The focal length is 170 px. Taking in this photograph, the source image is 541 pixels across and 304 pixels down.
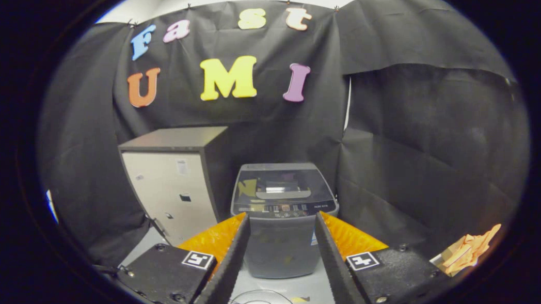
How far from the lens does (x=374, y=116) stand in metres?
0.775

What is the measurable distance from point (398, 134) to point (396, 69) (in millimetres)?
387

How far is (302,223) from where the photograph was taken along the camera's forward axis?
47.5cm

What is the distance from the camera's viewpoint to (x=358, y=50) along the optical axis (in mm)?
698

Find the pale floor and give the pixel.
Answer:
(282,292)

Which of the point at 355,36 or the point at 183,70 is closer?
the point at 355,36

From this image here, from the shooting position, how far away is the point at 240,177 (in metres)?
0.732

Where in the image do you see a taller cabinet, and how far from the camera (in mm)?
(175, 189), 528 mm

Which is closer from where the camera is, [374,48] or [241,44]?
[374,48]

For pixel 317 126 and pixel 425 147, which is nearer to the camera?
pixel 425 147

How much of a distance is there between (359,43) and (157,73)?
4.410ft

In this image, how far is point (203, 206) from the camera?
0.564 metres

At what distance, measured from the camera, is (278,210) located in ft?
1.711

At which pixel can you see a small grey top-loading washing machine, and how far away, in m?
[282, 220], 0.470 m

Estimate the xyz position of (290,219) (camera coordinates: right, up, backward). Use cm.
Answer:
(5.7, -23.8, -47.2)

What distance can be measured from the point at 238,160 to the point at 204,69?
2.523 ft

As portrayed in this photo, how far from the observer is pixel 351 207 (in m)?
0.959

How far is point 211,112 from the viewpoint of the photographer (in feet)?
3.331

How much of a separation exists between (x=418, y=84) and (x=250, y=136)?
1.060 m

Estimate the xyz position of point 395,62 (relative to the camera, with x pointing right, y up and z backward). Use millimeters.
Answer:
(573, 487, -492)

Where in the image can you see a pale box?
[442,260]
